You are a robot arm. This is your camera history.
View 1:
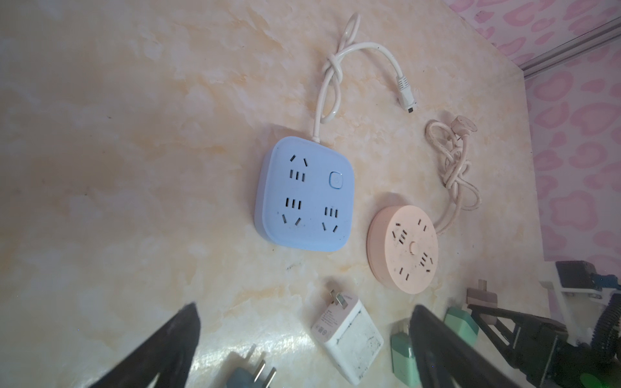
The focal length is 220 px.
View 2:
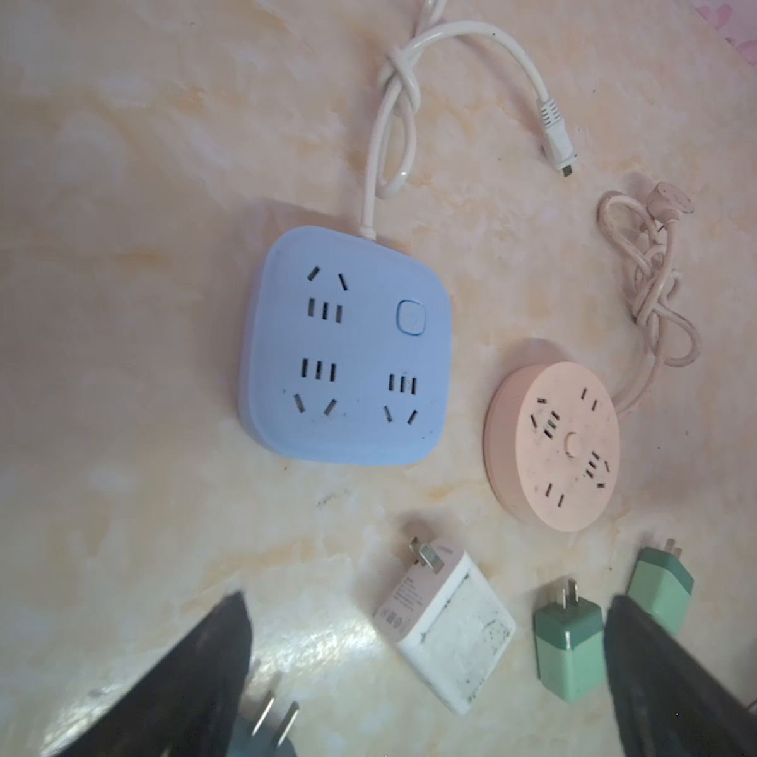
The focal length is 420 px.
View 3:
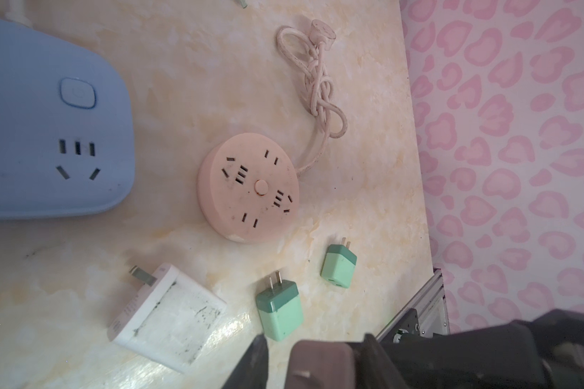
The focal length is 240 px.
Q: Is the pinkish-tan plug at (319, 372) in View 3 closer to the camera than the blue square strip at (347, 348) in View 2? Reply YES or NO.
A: YES
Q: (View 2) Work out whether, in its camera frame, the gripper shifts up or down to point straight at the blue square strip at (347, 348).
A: up
